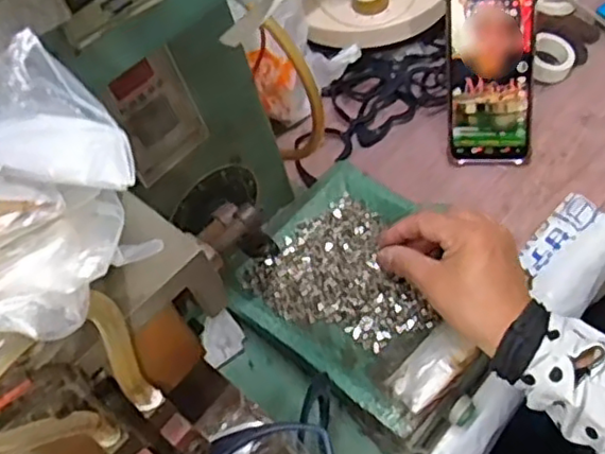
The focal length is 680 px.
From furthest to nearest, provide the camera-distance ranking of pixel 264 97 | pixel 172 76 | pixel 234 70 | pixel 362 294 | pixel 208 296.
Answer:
pixel 264 97, pixel 362 294, pixel 234 70, pixel 172 76, pixel 208 296

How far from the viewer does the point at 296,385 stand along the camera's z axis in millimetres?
507

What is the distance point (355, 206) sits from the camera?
551 mm

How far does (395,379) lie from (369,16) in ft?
1.30

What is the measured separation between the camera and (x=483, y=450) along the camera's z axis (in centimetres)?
50.7

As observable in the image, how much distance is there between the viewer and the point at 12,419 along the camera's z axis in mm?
257

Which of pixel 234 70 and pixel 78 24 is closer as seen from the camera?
pixel 78 24

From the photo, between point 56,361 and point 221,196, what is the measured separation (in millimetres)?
236

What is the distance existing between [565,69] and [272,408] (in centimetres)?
44.8

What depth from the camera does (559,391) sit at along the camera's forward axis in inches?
15.54

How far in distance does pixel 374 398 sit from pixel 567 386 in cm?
12.9

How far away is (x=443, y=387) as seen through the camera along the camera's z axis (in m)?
0.45

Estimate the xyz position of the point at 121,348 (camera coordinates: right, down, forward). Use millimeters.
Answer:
(-64, 44, 266)

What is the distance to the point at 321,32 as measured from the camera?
71.4 cm

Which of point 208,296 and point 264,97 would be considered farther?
point 264,97

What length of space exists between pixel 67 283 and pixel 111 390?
11.5cm

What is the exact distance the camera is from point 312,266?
20.85 inches

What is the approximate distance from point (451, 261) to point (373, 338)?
0.325ft

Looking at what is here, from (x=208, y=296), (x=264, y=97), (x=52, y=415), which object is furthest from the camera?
(x=264, y=97)

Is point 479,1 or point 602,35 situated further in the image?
point 602,35

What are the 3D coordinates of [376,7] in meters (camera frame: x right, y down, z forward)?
(0.078, -0.235, 0.708)

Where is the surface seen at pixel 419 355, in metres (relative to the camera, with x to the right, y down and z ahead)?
(0.082, 0.090, 0.473)

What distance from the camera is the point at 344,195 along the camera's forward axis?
1.838 feet
